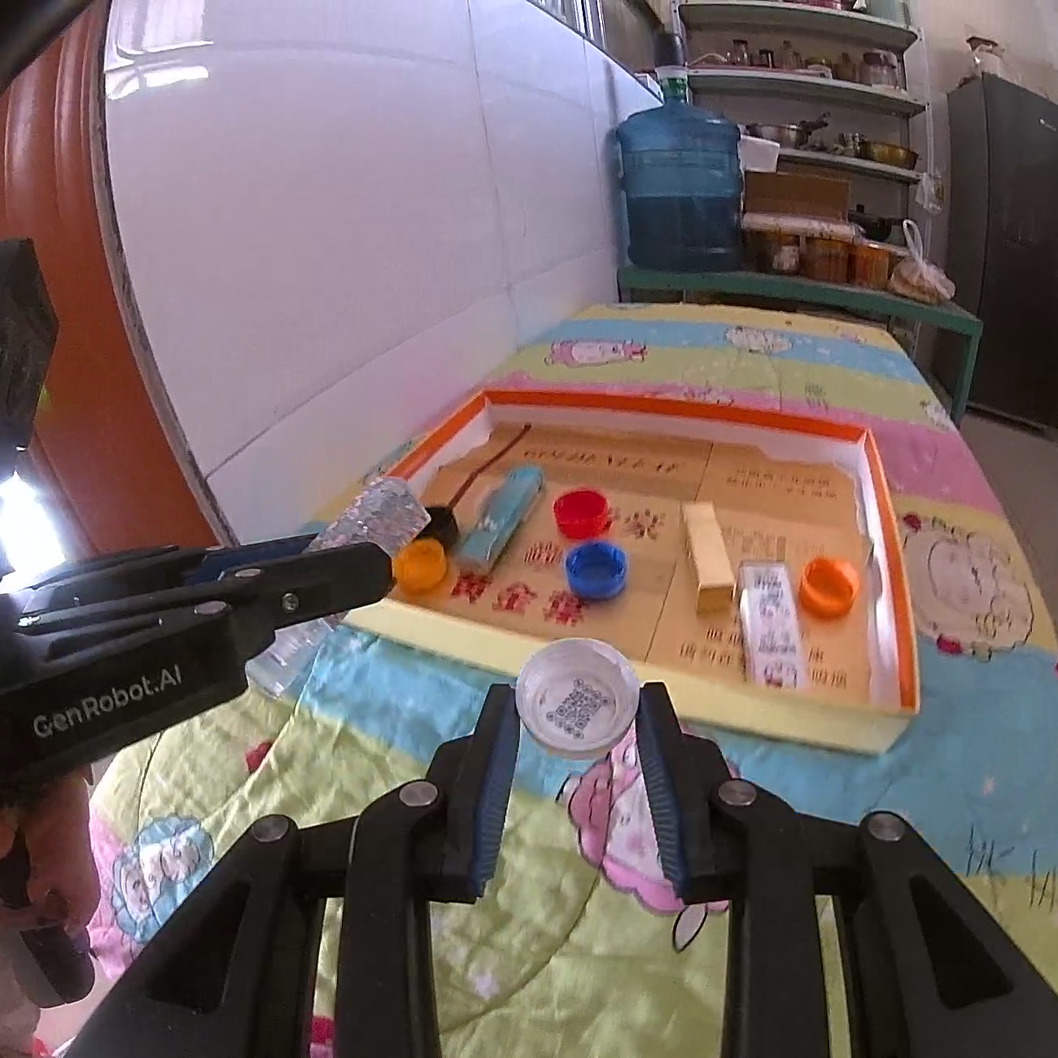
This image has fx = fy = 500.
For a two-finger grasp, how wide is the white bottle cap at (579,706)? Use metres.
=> 0.031 m
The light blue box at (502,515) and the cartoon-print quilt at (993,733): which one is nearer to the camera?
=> The cartoon-print quilt
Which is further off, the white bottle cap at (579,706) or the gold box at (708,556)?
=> The gold box
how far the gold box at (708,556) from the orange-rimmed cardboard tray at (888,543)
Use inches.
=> 3.8 in
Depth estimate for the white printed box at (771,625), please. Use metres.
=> 0.207 m
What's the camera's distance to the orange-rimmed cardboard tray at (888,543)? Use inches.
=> 8.7 in
